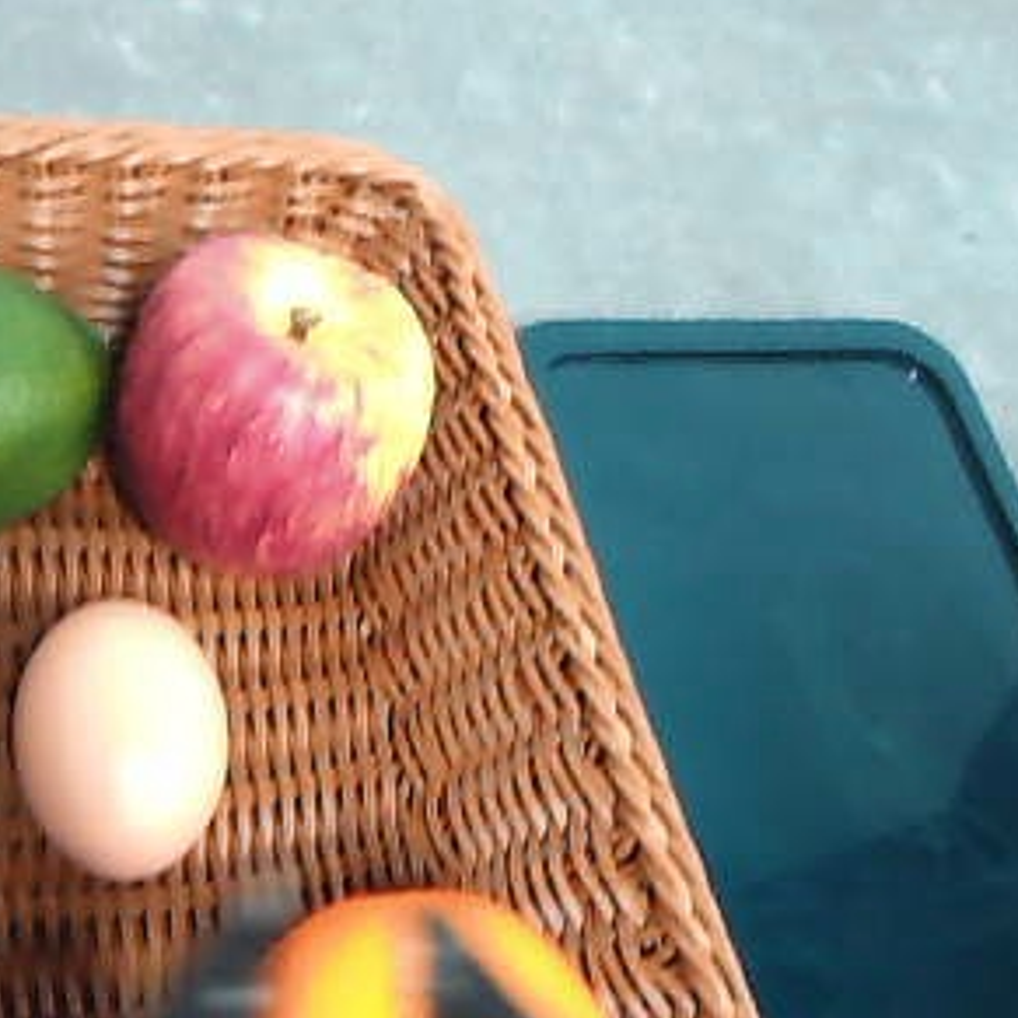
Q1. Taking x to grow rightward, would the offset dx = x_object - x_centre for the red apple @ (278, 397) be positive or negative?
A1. negative

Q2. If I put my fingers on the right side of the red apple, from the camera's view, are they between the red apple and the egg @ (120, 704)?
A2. no

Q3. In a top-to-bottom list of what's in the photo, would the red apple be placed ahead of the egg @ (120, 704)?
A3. yes

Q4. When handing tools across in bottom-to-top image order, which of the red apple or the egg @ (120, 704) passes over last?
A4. the red apple

